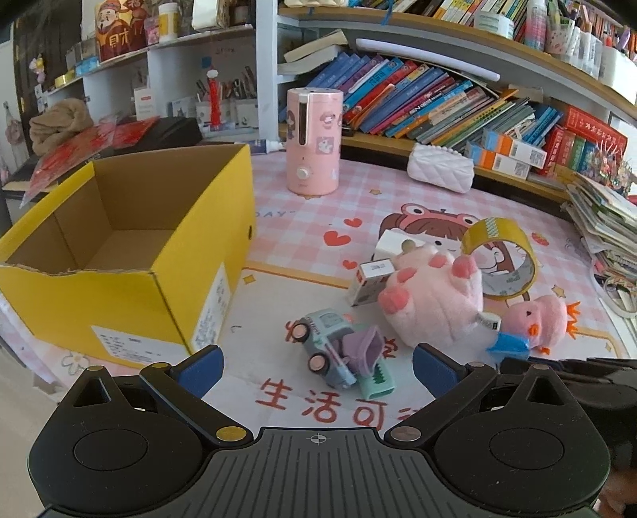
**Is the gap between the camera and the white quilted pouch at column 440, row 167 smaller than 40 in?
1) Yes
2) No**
1) Yes

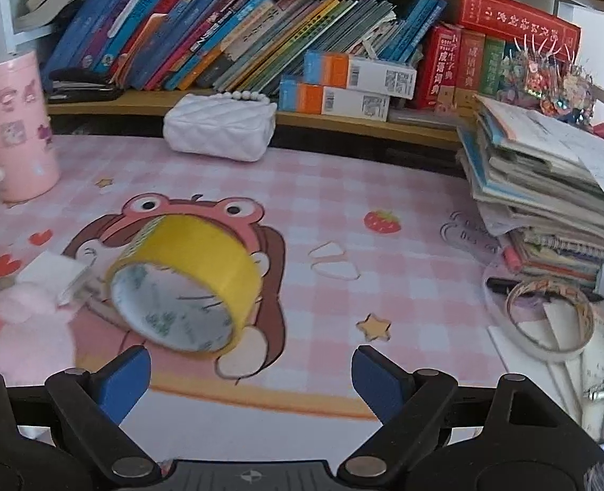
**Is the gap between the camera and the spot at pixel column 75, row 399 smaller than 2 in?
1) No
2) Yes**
1) No

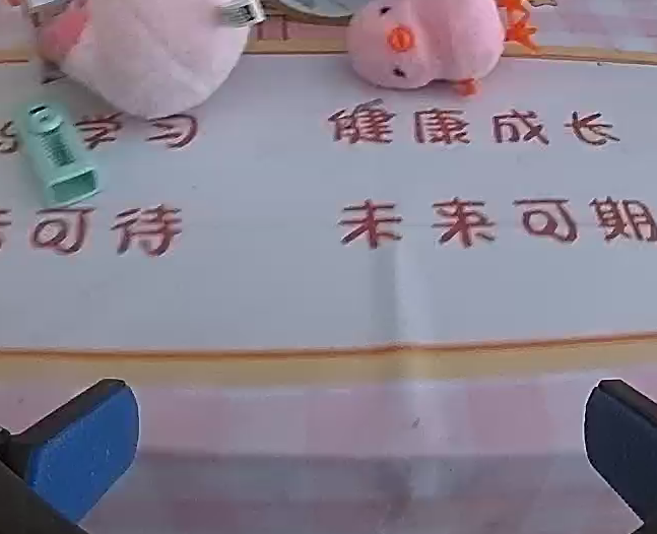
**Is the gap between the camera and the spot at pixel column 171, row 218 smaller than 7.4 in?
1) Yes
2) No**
2) No

